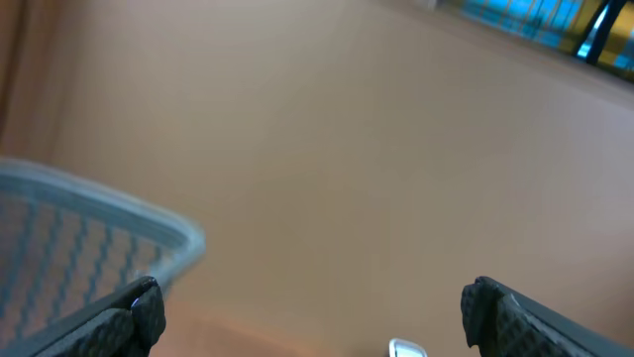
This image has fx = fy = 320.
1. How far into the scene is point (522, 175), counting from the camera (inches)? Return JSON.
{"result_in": 26.8}
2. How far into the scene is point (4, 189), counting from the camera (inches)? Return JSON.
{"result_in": 15.1}
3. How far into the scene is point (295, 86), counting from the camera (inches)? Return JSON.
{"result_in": 25.8}
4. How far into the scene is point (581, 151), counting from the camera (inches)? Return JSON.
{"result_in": 26.5}
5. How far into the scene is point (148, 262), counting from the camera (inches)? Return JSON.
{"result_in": 15.9}
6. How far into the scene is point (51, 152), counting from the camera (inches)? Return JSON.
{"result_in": 26.2}
